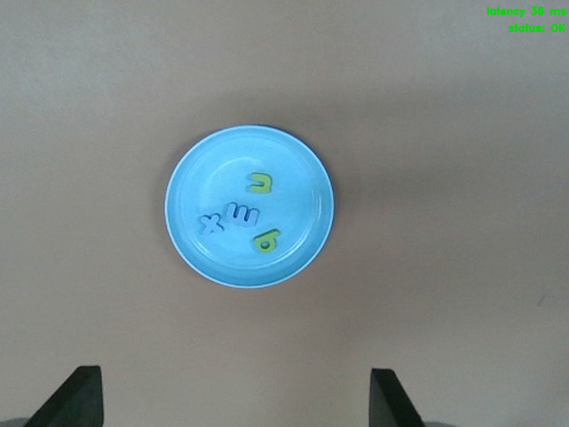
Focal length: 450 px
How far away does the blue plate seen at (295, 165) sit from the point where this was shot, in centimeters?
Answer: Approx. 54.9 cm
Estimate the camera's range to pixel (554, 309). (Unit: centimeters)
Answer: Approx. 65.8 cm
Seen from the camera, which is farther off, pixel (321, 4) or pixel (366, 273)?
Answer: Pixel (366, 273)
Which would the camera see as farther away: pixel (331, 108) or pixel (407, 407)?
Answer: Pixel (331, 108)
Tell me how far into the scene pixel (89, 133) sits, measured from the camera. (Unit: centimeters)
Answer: Approx. 51.3 cm
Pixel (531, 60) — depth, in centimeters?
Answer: Approx. 55.5 cm
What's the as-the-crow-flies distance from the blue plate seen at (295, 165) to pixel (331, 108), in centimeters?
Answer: Approx. 7.9 cm
